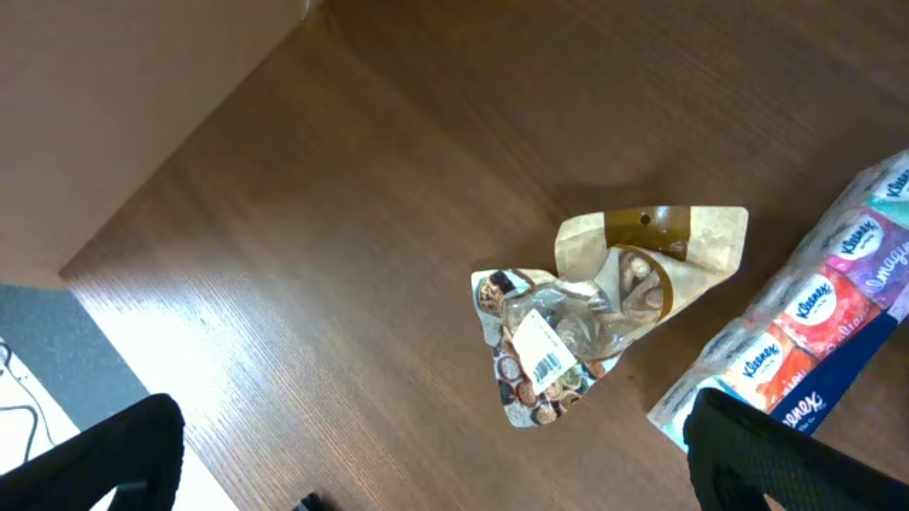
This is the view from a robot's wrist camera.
Input: Determine the physical width of the snack bag at (x=642, y=256).
(A) 0.060 m (B) 0.105 m
Output: (B)
Input: Any idea how wide the red packet at (x=828, y=311) is?
(A) 0.038 m (B) 0.056 m
Output: (B)
Input: The snack bag at (x=642, y=256): how long?
(A) 0.206 m (B) 0.107 m
Output: (A)
